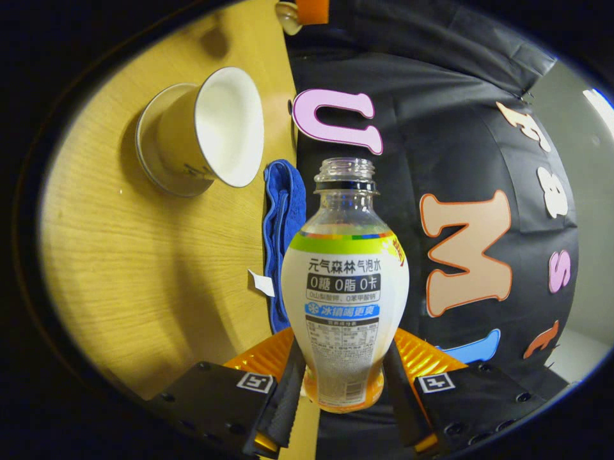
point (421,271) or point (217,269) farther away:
Point (421,271)
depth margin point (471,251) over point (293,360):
0.36 m
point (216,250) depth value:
0.19 m
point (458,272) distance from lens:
0.45 m
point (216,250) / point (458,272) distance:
0.59 m
